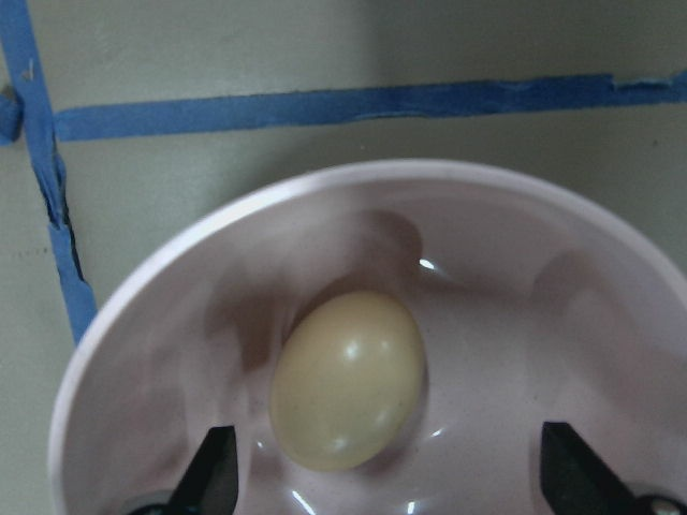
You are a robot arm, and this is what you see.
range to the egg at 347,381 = 5.3 inches
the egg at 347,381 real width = 1.7 inches
